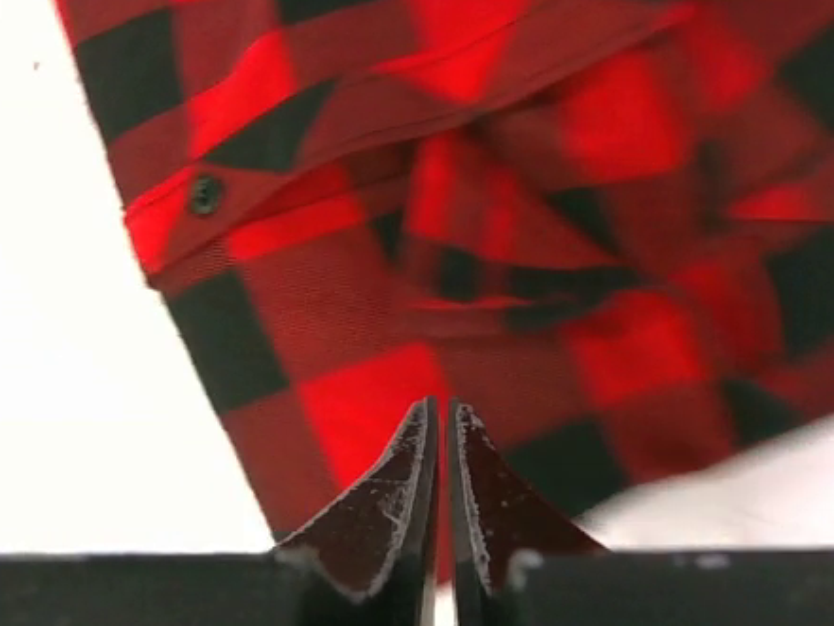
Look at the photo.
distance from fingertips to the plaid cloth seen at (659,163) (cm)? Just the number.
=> 11.0
